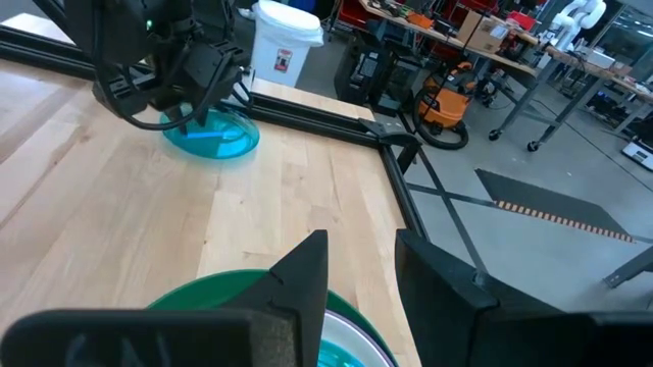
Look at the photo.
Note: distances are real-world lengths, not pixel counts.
* **d(the spot at (475, 218), the spot at (366, 151)):** 183 centimeters.
* **the spot at (538, 192) rearward offset from the spot at (366, 151):** 219 centimeters.
* **the spot at (244, 256) range from camera:** 39 centimeters.
* **the spot at (538, 192) → the spot at (518, 28) length:** 181 centimeters.
